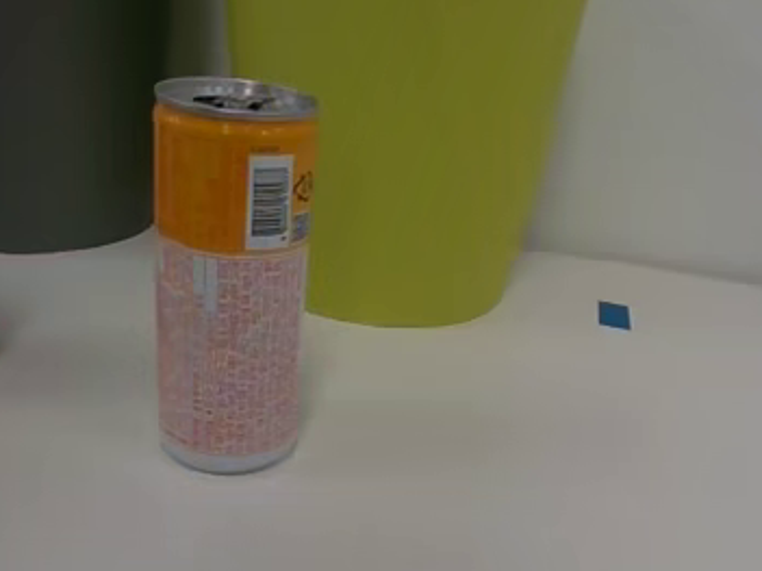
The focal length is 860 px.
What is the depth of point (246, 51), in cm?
40.9
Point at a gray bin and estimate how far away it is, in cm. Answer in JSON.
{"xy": [35, 11], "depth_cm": 41.0}
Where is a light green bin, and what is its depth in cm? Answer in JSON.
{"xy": [404, 55], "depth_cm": 37.9}
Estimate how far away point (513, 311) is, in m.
0.496
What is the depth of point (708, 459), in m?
0.379
